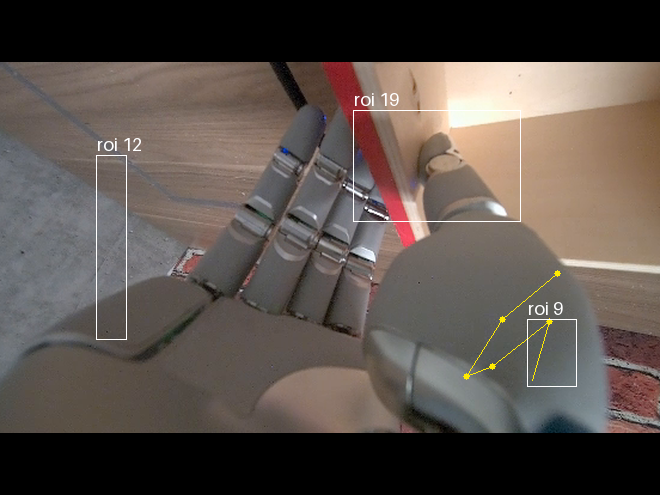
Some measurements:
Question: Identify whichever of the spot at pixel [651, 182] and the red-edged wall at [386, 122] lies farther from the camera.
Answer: the spot at pixel [651, 182]

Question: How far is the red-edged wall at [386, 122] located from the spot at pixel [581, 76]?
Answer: 12.8cm

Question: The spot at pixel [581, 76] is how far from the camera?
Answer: 13.3cm

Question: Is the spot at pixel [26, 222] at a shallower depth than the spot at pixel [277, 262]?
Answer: no

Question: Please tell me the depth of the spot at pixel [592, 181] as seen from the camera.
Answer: 13.2cm

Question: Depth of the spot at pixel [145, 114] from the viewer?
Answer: 29.3cm

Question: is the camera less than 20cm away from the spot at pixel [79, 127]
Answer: no

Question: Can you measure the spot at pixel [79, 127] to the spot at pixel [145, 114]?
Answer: 15.1cm

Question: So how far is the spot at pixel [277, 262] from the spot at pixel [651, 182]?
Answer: 17.6cm

